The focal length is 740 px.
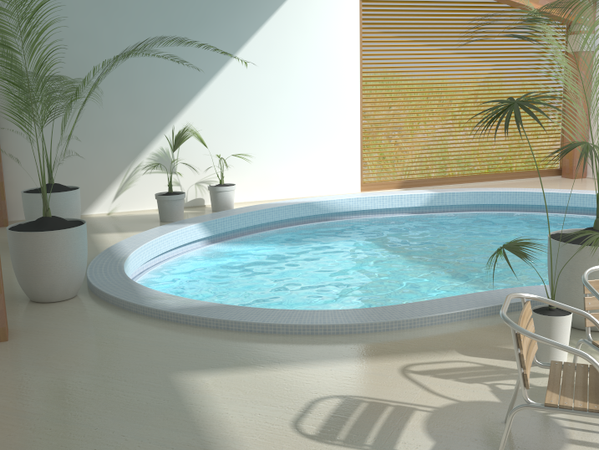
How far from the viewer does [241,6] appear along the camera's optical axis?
35.8ft

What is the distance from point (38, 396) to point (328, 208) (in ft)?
23.3

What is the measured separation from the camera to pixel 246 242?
982cm

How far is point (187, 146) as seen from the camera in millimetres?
10949

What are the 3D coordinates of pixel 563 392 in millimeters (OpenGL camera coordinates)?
(1212, -770, -3409)

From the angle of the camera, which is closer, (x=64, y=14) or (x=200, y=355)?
(x=200, y=355)

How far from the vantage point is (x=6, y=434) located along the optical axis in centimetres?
388

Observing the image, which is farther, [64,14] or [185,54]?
[185,54]

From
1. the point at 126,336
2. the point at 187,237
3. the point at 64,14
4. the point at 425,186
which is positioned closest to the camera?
the point at 126,336

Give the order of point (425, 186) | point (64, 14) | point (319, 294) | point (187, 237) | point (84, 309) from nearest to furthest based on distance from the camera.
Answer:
point (84, 309) < point (319, 294) < point (187, 237) < point (64, 14) < point (425, 186)

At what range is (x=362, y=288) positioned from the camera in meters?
7.49

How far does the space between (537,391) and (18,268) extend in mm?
4220

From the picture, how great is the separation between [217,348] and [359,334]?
3.38 ft

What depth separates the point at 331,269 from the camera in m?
8.26

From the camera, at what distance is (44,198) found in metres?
6.31

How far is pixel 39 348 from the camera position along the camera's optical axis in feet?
17.0

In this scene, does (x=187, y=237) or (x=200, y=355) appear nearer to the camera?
(x=200, y=355)

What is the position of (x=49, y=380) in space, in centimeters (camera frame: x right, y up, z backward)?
(-157, -97, -460)

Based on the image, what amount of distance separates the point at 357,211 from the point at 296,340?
6312mm

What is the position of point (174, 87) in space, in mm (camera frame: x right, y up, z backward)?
(-1815, 1988, -10738)

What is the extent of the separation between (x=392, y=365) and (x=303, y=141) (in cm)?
722

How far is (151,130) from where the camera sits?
10.7m

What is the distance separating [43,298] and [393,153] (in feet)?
47.0
